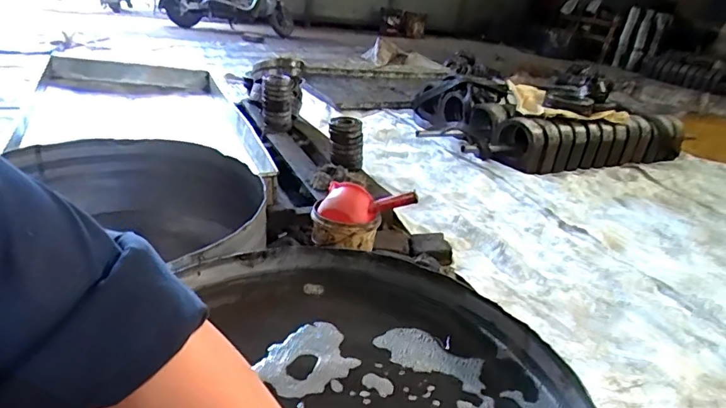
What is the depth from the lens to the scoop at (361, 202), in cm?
126.2
